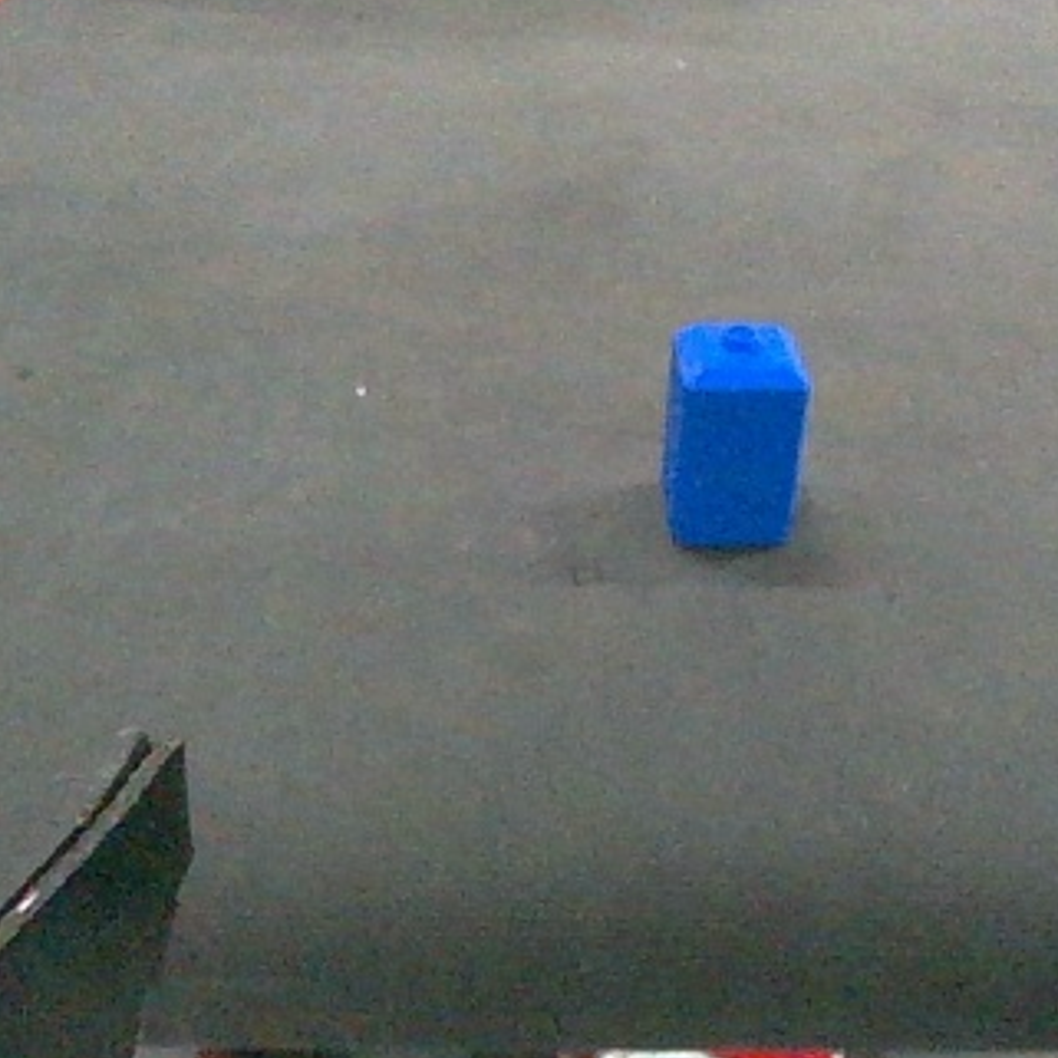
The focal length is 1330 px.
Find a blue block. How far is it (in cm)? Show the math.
Location: (739, 380)
Edges: (724, 549), (746, 323)
Span in the image = √((746 − 724)² + (549 − 323)²) = 227 px
Physical span ≈ 8.6 cm
Depth = focal length × physical span ÷ span in the image = 1330 × 8.6 ÷ 227 = 50.4 cm
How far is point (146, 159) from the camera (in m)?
0.851
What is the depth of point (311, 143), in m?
0.893
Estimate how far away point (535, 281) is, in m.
0.711
